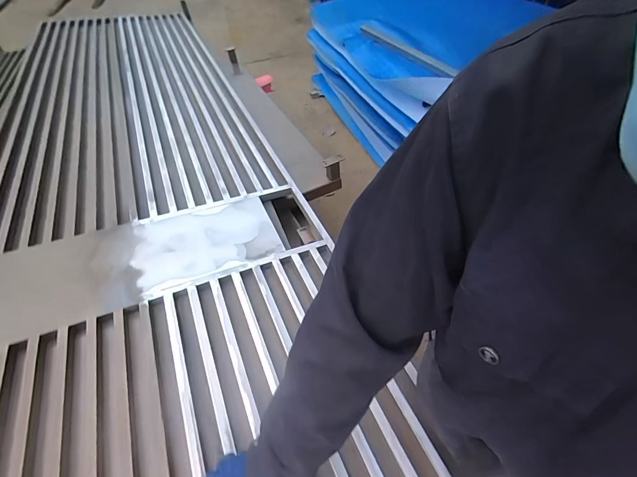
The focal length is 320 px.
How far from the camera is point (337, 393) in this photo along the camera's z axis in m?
0.407

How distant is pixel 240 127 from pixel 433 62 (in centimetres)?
140.4

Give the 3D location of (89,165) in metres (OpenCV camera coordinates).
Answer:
(-1.289, -0.410, 1.814)

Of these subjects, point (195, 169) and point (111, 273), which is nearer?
point (111, 273)

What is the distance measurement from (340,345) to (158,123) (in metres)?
1.278

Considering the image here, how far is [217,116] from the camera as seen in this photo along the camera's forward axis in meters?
1.404

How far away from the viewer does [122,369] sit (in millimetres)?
748

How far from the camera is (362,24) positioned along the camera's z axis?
2426 millimetres

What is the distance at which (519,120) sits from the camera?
19.5 centimetres

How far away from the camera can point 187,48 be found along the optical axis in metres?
2.053

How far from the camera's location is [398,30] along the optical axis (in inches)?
90.87

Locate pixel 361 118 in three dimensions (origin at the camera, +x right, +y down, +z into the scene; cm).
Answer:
(31.8, -88.5, 237.6)

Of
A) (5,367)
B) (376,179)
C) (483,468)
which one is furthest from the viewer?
(5,367)

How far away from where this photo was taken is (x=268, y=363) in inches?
27.50

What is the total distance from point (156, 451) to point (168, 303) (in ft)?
1.013

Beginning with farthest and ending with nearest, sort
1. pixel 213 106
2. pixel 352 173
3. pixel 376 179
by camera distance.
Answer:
pixel 352 173 > pixel 213 106 > pixel 376 179

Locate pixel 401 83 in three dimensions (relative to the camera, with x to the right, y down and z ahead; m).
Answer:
(0.495, -0.923, 1.924)

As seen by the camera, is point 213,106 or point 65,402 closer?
point 65,402

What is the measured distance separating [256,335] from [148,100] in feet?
3.988

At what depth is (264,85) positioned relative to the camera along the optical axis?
82.35 inches

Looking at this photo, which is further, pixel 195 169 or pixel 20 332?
pixel 195 169

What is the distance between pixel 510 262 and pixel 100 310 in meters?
0.840

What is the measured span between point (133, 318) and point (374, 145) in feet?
6.547
